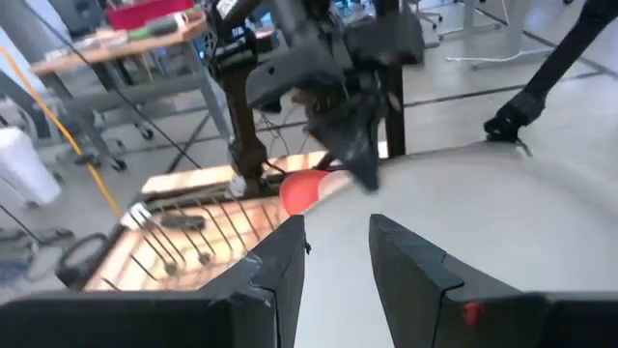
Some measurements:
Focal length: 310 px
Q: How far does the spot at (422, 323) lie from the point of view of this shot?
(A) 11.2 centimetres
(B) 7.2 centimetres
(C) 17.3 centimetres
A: B
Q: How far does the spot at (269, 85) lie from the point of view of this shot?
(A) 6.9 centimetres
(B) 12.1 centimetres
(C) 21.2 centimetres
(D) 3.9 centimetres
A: C
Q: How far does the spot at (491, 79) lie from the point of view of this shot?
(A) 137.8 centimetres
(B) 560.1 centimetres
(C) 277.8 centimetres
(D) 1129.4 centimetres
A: C
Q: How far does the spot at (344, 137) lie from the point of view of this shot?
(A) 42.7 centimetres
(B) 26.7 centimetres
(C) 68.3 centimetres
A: B
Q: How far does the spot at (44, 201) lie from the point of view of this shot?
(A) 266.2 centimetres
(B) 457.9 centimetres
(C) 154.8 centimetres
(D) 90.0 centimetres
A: A
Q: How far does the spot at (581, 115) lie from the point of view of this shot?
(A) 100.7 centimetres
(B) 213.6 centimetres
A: B
